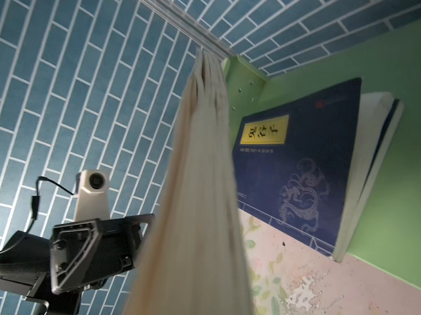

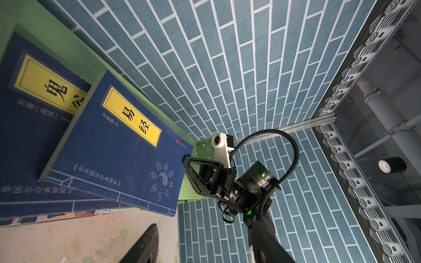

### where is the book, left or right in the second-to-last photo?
Right

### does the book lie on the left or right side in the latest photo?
Left

